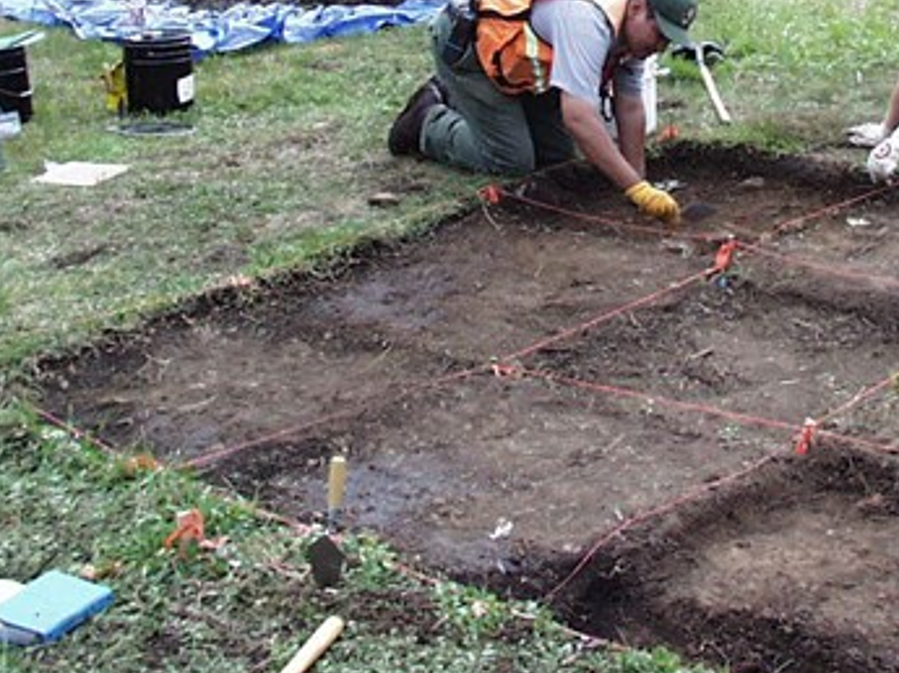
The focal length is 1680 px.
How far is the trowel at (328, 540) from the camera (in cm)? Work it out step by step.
Edges: (332, 454), (327, 589)
True size ≈ 29.1 cm
Size in the image = √((332 − 327)² + (589 − 454)²) = 135 px
Depth = focal length × true size ÷ size in the image = 1680 × 29.1 ÷ 135 = 362.1 cm
